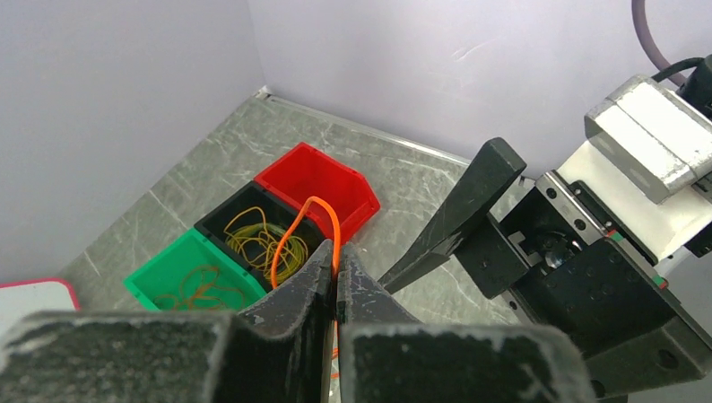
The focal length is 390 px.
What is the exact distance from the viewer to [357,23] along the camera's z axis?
0.72m

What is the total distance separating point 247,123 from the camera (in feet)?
2.79

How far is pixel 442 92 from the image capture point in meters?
0.74

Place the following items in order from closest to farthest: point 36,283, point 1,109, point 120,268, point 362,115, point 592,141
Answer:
point 592,141 → point 1,109 → point 36,283 → point 120,268 → point 362,115

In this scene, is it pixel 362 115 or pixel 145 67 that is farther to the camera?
pixel 362 115

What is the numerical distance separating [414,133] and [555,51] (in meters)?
0.32

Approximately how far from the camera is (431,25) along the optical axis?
25.86 inches

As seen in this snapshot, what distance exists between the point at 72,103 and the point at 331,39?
0.46m

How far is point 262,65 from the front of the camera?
910 millimetres

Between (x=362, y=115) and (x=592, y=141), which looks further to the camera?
(x=362, y=115)

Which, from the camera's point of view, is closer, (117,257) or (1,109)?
(1,109)

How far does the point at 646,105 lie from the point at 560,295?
0.10 meters

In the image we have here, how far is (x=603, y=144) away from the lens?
152mm

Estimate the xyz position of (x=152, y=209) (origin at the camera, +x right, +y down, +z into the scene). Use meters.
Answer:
(-0.372, 0.015, 0.704)

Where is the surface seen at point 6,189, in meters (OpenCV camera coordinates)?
(-0.476, -0.016, 0.520)

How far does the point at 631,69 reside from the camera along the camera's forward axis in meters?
0.57

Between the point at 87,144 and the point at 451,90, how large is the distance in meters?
0.62

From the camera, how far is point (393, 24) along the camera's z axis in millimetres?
687

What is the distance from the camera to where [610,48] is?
561mm

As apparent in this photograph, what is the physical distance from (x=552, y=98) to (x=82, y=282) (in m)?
0.83

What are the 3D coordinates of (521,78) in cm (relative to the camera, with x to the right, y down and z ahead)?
(28.1, -20.8, 65.3)

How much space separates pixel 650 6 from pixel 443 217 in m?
0.52

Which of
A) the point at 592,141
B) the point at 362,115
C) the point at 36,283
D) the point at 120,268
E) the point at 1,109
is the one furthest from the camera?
the point at 362,115
